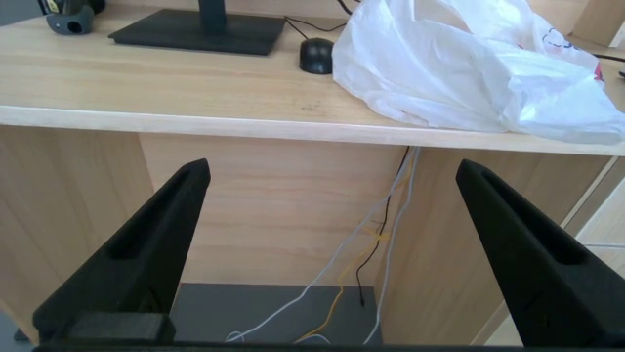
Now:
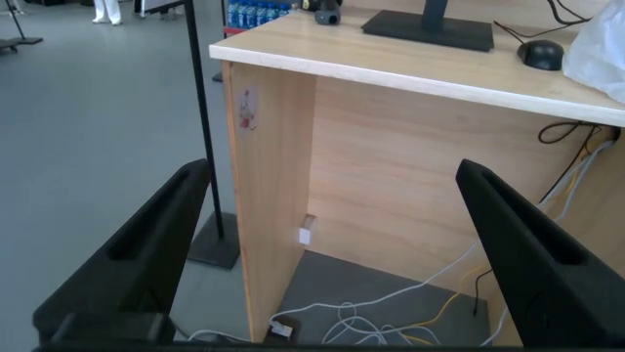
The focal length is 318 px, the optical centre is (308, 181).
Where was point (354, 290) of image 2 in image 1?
[237, 315]
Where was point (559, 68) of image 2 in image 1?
[330, 72]
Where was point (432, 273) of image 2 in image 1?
[314, 275]
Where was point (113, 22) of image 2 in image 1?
out of view
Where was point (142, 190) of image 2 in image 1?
out of view
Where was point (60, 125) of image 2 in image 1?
out of view
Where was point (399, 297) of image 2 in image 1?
[287, 308]
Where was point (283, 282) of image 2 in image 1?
hidden
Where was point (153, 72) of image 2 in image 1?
out of view
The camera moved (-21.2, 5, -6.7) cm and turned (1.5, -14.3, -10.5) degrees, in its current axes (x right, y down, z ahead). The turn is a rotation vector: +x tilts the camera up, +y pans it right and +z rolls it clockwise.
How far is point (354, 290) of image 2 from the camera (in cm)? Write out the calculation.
In image 1: (237, 315)
Lens distortion: small
Without the rotation = (237, 315) rotated by (-1.5, 14.3, 10.5) degrees = (293, 313)
Shift in x = 293 - 354 = -61 px
Pixels from centre = 293 - 308 = -15 px
Depth = (focal length * move right - pixels from centre * move ahead) / shift = (318 * (-21.2) - (-15) * (-6.7)) / (-61) = (-6741.6 - 100.5) / (-61) = -6842.1 / (-61) = 112.2 cm
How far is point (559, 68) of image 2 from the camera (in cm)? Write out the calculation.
In image 1: (330, 72)
Lens distortion: small
Without the rotation = (330, 72) rotated by (-1.5, 14.3, 10.5) degrees = (432, 89)
Shift in x = 432 - 559 = -127 px
Pixels from centre = 432 - 308 = 124 px
Depth = (focal length * move right - pixels from centre * move ahead) / shift = (318 * (-21.2) - 124 * (-6.7)) / (-127) = (-6741.6 - (-830.8)) / (-127) = -5910.8 / (-127) = 46.5 cm
